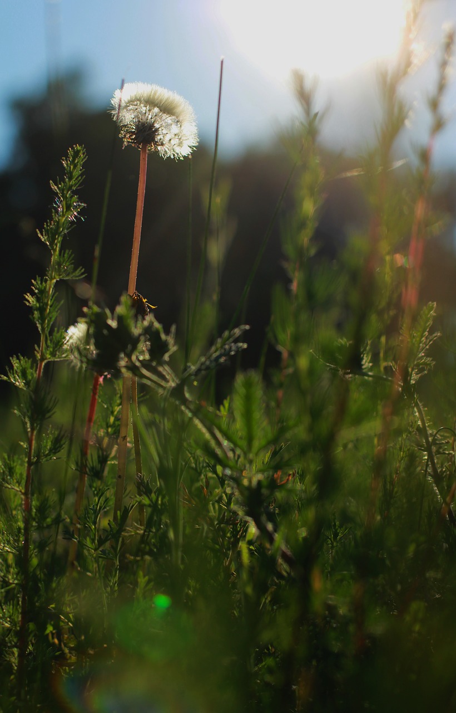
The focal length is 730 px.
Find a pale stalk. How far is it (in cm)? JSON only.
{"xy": [128, 380], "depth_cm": 28.8}
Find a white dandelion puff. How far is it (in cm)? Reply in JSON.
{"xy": [155, 119], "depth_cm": 31.6}
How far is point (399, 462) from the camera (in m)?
0.270
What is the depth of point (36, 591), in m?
0.276
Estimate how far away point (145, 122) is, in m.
0.312
